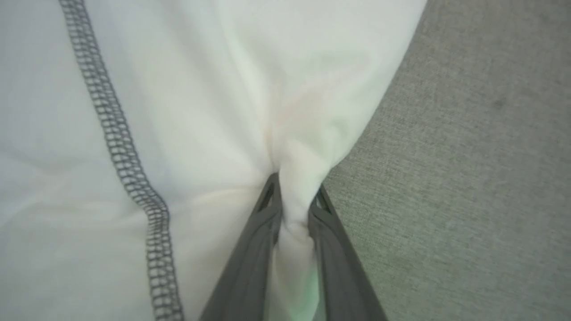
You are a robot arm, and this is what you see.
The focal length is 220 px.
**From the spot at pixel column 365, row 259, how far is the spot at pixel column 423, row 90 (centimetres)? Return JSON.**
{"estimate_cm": 8.1}

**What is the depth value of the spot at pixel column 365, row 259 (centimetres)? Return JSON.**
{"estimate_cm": 10.0}

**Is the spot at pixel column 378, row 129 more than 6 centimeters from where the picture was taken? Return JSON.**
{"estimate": true}

